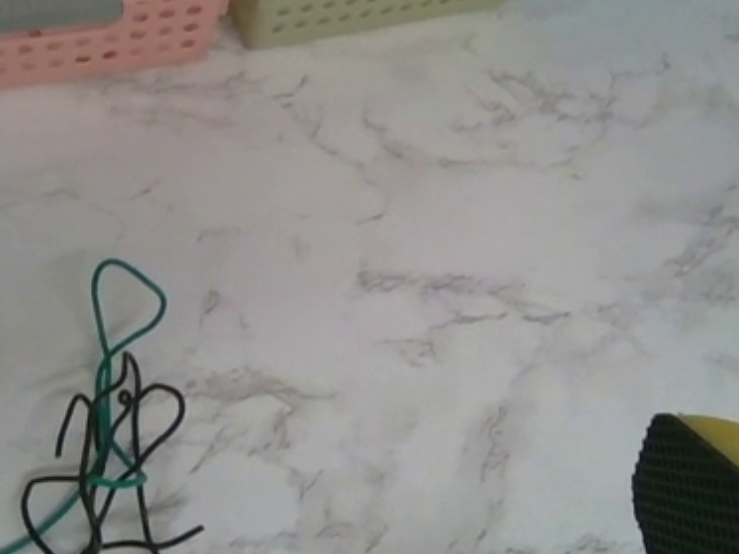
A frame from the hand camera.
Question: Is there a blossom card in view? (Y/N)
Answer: N

Question: Locate a pink basket and estimate the distance from the camera (cm). (Use "null" if it's out of view.)
Answer: (20,34), 36.1 centimetres

Question: What's the front-to-back distance from the spot at pixel (316,412) to the spot at pixel (698,82), relative to the camera? (Unit: cm)
Answer: Close to 17.2 centimetres.

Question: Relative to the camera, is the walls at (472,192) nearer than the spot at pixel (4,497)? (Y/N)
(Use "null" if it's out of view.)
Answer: null

Question: distance from the spot at pixel (422,0) to the spot at pixel (569,80)? (Unit: cm)
Answer: Somewhere around 11.8 centimetres.

Question: Where in the image can you see the marble table? (Use "null" if it's out of view.)
Answer: (497,191)

